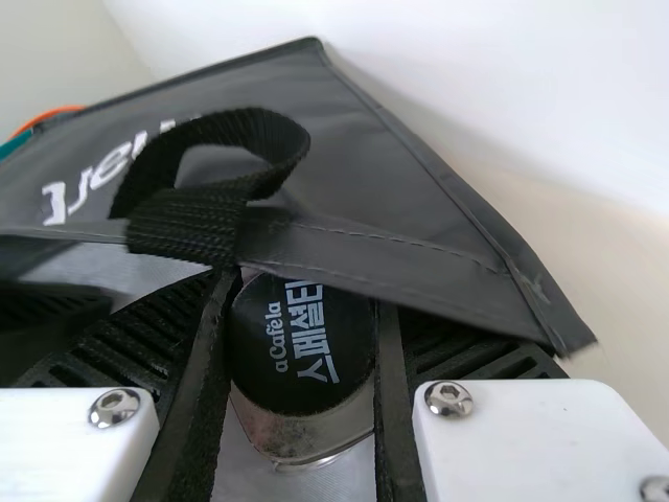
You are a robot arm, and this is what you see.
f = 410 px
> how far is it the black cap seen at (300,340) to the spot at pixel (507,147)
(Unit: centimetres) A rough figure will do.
About 34 centimetres
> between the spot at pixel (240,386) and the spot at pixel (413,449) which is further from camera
The spot at pixel (240,386)
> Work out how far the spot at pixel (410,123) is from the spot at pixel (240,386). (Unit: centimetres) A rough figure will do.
About 38 centimetres
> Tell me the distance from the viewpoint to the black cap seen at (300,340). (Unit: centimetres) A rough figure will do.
About 10 centimetres
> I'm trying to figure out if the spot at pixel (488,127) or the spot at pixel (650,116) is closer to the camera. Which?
The spot at pixel (650,116)
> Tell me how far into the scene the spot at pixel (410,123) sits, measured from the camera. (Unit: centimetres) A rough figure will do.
About 43 centimetres
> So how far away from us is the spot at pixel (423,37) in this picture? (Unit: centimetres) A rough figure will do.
About 34 centimetres
